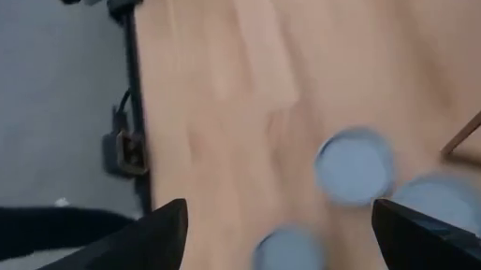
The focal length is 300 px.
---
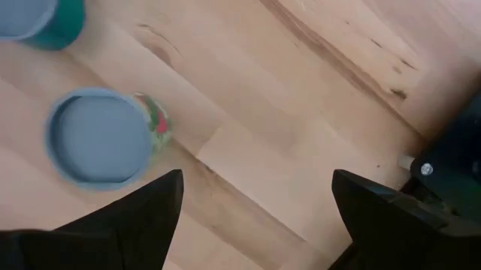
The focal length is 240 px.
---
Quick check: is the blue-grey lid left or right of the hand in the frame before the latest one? right
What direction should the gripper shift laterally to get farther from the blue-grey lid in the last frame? right
